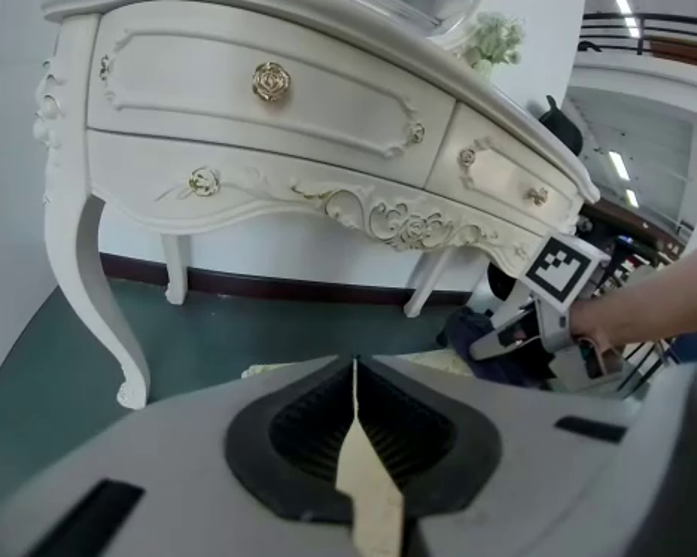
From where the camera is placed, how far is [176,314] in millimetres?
653

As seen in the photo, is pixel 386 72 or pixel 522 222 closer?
pixel 386 72

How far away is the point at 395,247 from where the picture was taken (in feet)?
1.000

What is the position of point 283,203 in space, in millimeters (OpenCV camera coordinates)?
(-69, -78, 221)

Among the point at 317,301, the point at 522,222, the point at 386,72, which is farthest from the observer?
the point at 317,301

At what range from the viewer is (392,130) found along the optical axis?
0.205 m

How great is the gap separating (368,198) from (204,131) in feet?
0.599

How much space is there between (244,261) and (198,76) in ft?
2.224

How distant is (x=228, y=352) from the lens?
64.9cm

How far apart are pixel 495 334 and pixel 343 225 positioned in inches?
8.94

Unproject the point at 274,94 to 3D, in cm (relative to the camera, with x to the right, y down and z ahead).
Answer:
(-6.0, -14.4, 13.7)

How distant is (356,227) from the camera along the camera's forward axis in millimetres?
265

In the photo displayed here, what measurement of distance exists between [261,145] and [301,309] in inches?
29.13

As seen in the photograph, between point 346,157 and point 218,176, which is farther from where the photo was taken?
point 346,157

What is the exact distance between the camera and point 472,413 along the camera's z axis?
59 millimetres

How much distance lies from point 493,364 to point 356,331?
0.645 m

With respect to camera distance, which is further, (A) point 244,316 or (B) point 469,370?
(A) point 244,316

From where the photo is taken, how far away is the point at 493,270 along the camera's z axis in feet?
2.550

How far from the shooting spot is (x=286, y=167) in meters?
0.198

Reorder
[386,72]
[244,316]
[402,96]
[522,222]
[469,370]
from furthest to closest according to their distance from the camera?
[244,316] > [522,222] > [469,370] > [402,96] > [386,72]

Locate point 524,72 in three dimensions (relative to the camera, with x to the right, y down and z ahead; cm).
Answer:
(66.3, -72.9, 47.5)

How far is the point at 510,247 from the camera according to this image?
35.1 cm

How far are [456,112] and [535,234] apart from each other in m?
0.286
